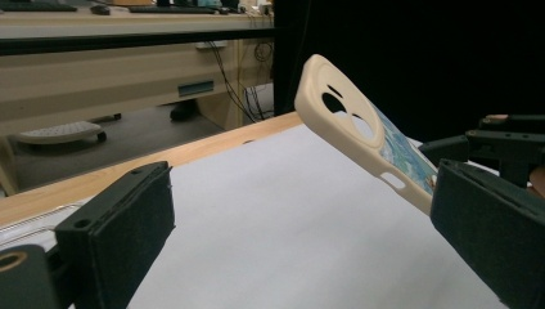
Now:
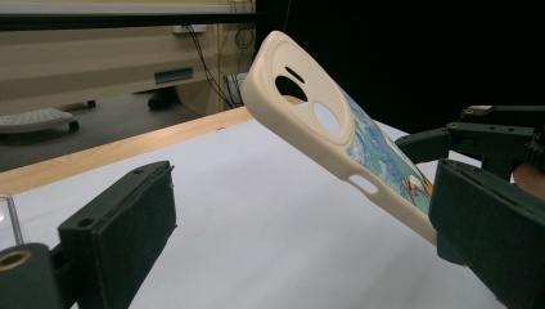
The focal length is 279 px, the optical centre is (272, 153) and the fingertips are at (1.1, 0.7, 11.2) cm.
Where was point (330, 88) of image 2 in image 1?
[363, 102]
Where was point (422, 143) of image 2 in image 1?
[443, 149]
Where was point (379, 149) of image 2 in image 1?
[405, 153]
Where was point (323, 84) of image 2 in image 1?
[357, 98]
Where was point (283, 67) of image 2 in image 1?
[326, 85]
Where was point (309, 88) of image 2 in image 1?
[346, 102]
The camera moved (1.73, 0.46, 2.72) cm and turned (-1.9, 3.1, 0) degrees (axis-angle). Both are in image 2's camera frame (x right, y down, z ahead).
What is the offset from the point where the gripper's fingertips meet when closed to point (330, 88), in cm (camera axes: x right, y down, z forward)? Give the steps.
In image 1: (363, 102)
Lens distortion: small
Corrected for the turn = (363, 102) rotated by (1.9, -3.1, 0) degrees = (347, 93)
Shift in x = 347 - 330 = 17 px
Pixels from centre = 347 - 272 = 75 px
Depth = (focal length * move right - pixels from centre * move ahead) / shift = (279 * 1.73 - 75 * 2.72) / 17 = (482.67 - 204) / 17 = 278.67 / 17 = 16.4 cm
Right of the camera = (x - centre x) * depth / focal length = (330 - 272) * 16.4 / 279 = 3.4 cm
Down from the camera = (y - centre y) * depth / focal length = (88 - 153) * 16.4 / 279 = -3.8 cm
Offset = (right, down, depth) - fingertips = (3.4, -3.8, 16.4) - (1.1, 0.7, 11.2) = (2.3, -4.5, 5.2) cm
Is that point where the fingertips would close? no
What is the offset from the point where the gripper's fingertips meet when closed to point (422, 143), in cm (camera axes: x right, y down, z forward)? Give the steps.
In image 1: (443, 149)
Lens distortion: small
Corrected for the turn = (443, 149) rotated by (1.9, -3.1, 0) degrees = (423, 140)
Shift in y = 140 - 143 = -3 px, too small to triangulate
Depth by eye: about 20.8 cm
Right of the camera = (x - centre x) * depth / focal length = (422 - 272) * 20.8 / 279 = 11.2 cm
Down from the camera = (y - centre y) * depth / focal length = (143 - 153) * 20.8 / 279 = -0.7 cm
Offset = (right, down, depth) - fingertips = (11.2, -0.7, 20.8) - (1.1, 0.7, 11.2) = (10.1, -1.4, 9.6) cm
Is that point where the fingertips would close? no
